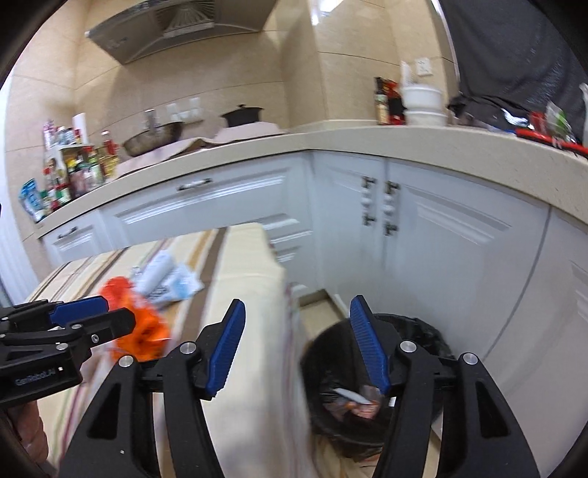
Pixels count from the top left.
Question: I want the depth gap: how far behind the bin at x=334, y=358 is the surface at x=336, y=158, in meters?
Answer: 0.197m

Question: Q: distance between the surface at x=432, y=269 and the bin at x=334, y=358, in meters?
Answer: 0.261m

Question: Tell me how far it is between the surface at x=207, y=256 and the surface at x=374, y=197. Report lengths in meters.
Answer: 0.374m

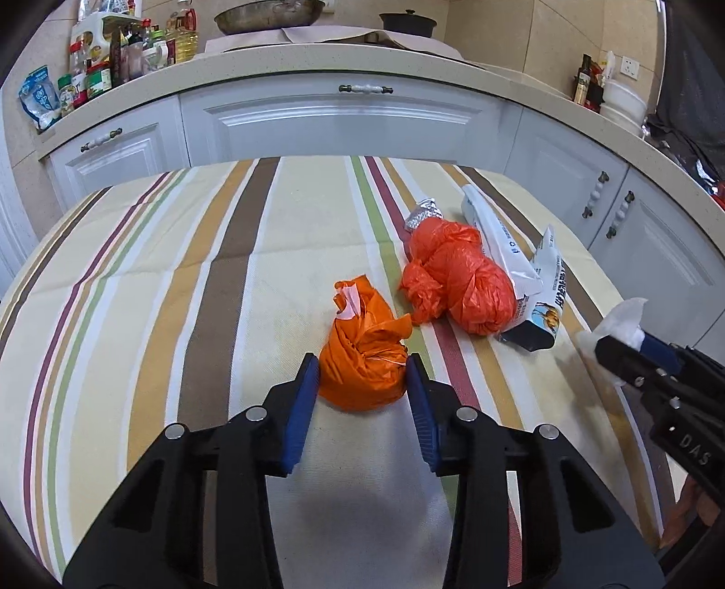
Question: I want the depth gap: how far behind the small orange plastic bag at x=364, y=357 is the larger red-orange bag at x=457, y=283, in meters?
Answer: 0.027m

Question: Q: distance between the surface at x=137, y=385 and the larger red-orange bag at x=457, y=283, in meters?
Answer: 0.192m

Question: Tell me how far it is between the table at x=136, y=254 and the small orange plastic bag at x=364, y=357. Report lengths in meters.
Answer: 0.228m

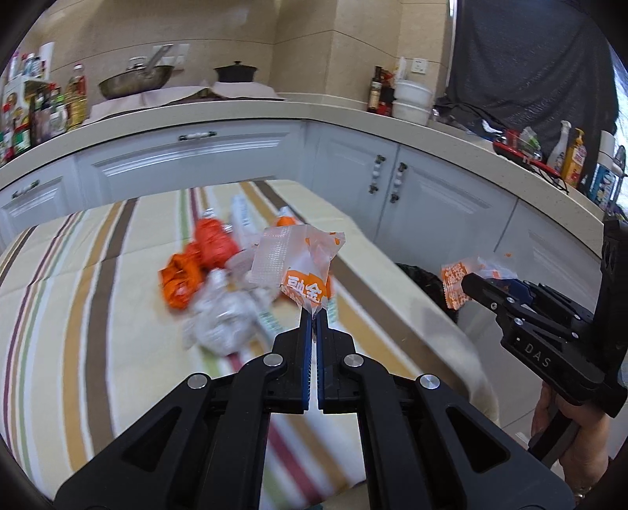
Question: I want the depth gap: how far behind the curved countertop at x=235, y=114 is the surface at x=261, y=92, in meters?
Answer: 0.130m

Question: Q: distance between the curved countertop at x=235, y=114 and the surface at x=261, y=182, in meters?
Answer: 0.315m

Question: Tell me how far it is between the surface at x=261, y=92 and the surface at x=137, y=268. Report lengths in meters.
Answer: 0.808m

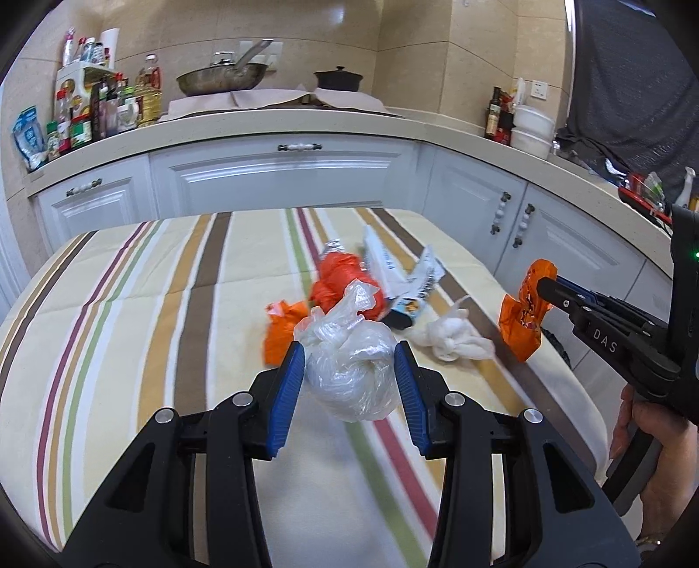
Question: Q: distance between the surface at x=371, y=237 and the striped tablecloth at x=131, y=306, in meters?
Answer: 0.297m

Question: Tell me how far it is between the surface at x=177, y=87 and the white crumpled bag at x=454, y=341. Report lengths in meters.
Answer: 1.094m

